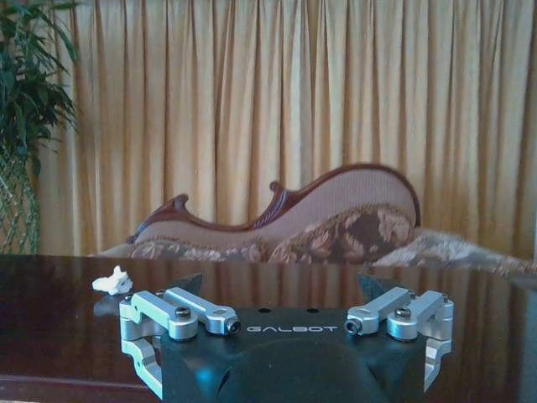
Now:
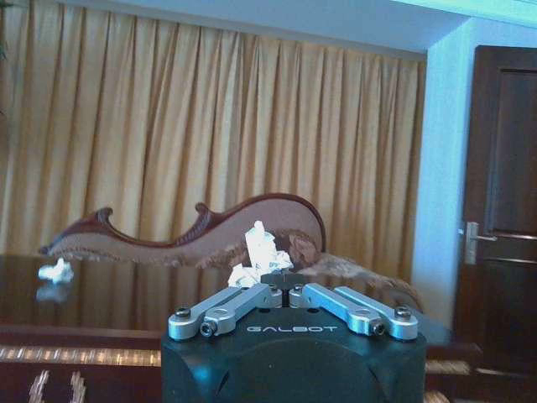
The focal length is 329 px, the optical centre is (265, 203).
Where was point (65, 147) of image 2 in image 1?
[140, 138]
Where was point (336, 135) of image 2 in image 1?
[424, 88]
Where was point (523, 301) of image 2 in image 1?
out of view
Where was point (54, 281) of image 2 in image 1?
[111, 293]
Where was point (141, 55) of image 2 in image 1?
[201, 33]
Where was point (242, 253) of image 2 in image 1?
[324, 233]
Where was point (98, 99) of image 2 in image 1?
[165, 86]
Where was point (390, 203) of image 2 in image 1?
[499, 162]
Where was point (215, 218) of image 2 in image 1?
[291, 197]
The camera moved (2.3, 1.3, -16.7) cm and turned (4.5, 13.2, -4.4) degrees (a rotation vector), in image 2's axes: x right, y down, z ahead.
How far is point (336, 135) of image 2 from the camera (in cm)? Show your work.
Same point in image 1: (424, 88)
Lens distortion: small
With the camera's turn undone = (424, 88) rotated by (-4.5, -13.2, 4.4) degrees = (343, 133)
Shift in x = 343 − 336 = 7 px, too small to triangulate
Depth by eye ≈ 271.2 cm
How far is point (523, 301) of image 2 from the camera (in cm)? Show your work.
Same point in image 1: out of view, so can't triangulate
Depth by eye ≈ 182.0 cm
